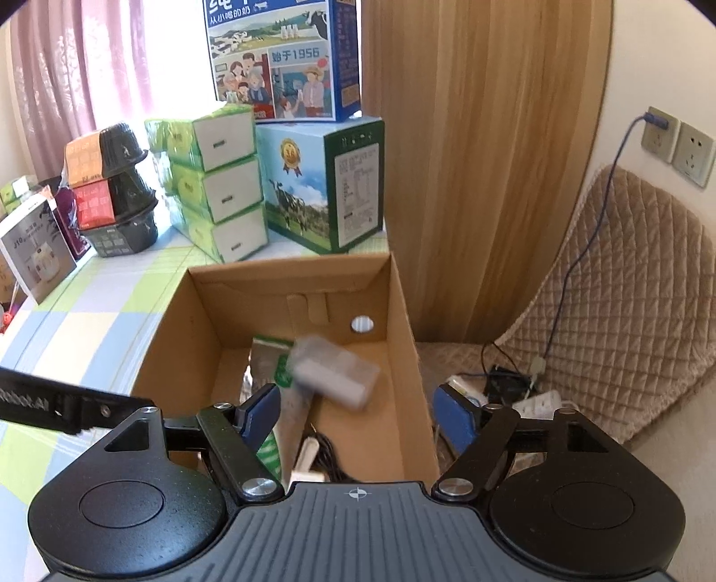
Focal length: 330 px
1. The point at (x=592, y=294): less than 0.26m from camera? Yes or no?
no
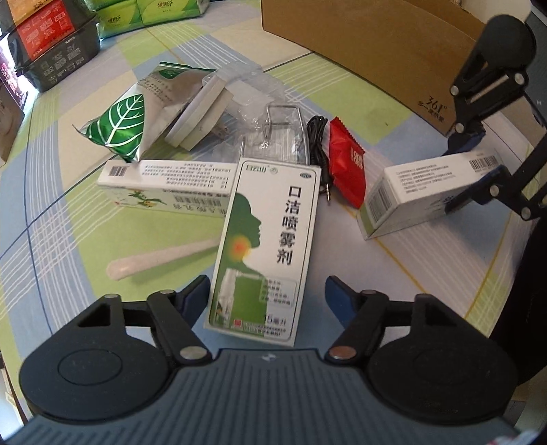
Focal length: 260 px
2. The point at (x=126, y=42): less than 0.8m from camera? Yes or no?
yes
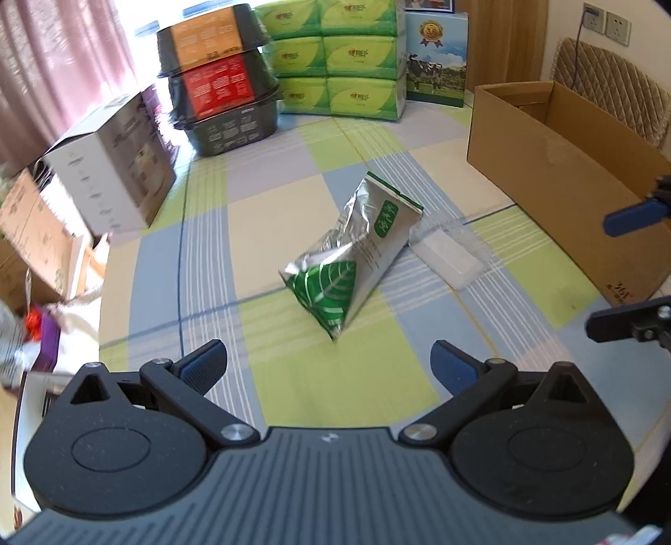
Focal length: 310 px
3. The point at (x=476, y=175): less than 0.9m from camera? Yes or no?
yes
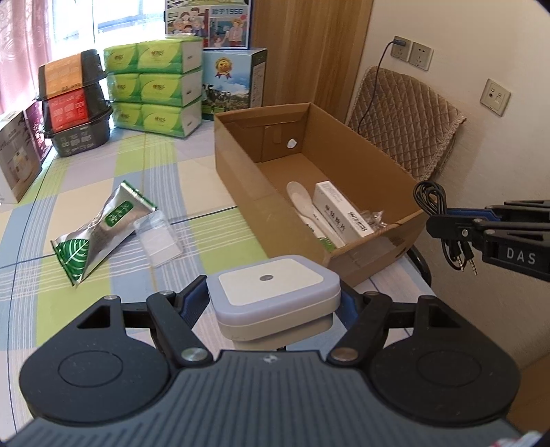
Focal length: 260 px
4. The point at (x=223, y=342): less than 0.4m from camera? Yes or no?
yes
